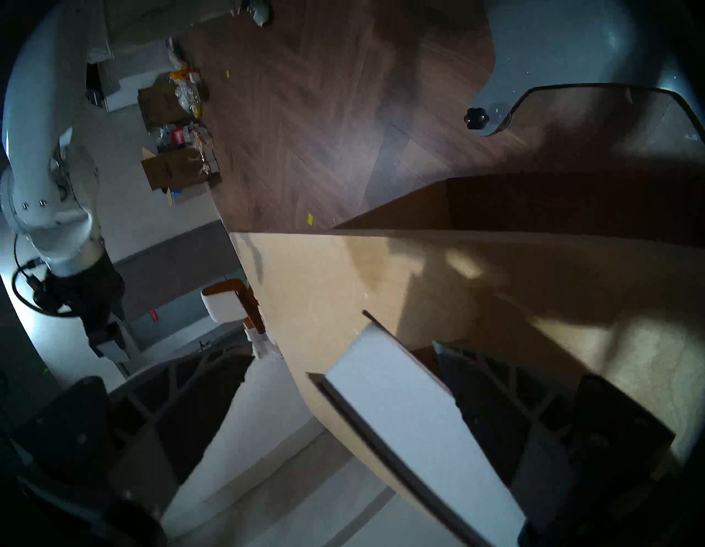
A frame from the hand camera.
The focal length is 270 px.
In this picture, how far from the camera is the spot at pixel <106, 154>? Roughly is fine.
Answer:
Estimated at 262 cm.
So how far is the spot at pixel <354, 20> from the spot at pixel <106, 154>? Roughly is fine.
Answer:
Best guess: 337 cm.
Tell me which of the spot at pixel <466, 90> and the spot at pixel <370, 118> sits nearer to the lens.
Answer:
The spot at pixel <466, 90>, I think.
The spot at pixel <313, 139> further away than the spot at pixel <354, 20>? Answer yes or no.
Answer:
Yes
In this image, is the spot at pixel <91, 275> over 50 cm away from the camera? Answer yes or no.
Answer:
No
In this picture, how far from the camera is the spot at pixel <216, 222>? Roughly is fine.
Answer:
It's about 361 cm away.
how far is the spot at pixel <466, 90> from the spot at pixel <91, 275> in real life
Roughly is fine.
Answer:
Somewhere around 99 cm.
